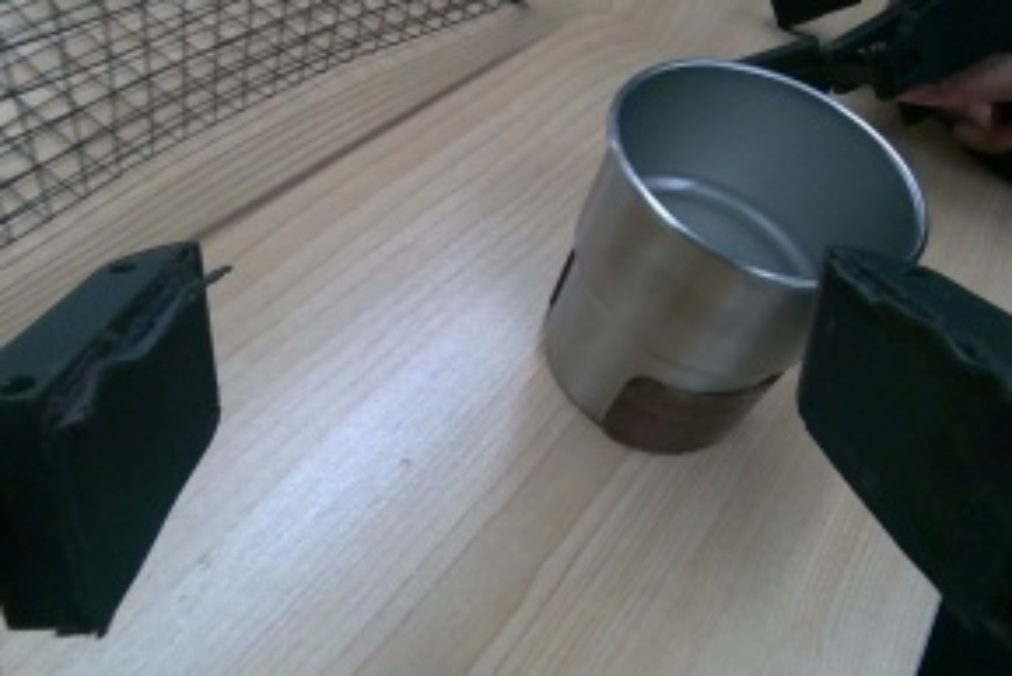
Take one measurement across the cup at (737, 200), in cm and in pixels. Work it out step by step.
True size: about 10.8 cm
Endpoints: (553, 369), (843, 105)
Size in the image = sqrt((843 - 553)^2 + (369 - 105)^2) = 392 px
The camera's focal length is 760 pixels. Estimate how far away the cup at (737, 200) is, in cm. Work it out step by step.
Depth = focal length * true size / size in the image = 760 * 10.8 / 392 = 20.9 cm
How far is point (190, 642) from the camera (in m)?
0.172
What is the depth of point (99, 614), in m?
0.074
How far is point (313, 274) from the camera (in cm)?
24.3
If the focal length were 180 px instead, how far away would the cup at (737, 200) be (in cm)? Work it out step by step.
Depth = focal length * true size / size in the image = 180 * 10.8 / 392 = 5.0 cm
